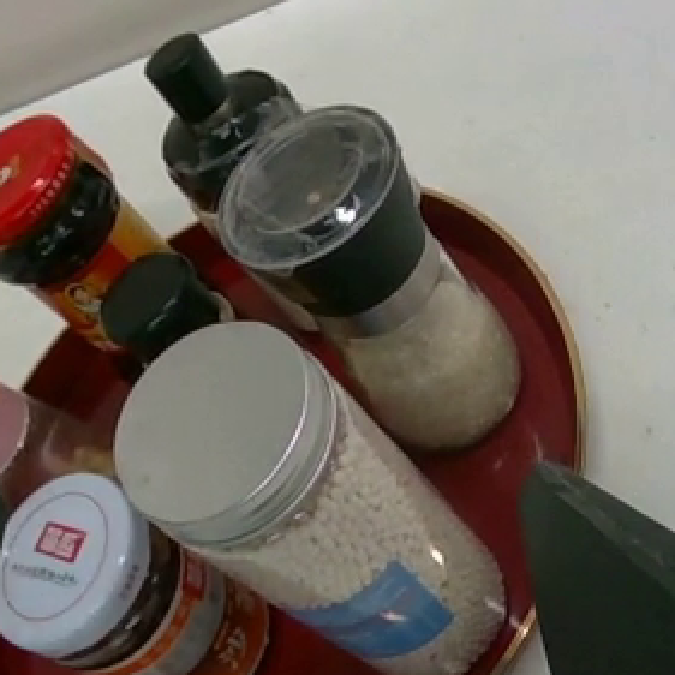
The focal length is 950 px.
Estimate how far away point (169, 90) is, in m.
0.350
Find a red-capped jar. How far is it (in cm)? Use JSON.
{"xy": [30, 188], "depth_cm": 36.8}
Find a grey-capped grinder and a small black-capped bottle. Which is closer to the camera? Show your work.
Grey-capped grinder: pixel (323, 198), depth ≈ 28.3 cm
Small black-capped bottle: pixel (154, 296), depth ≈ 34.0 cm
Depths: 28.3 < 34.0
Closer: grey-capped grinder
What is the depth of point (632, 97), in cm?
42.4
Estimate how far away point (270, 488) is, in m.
0.218
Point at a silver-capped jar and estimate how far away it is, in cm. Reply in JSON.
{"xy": [227, 433], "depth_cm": 22.9}
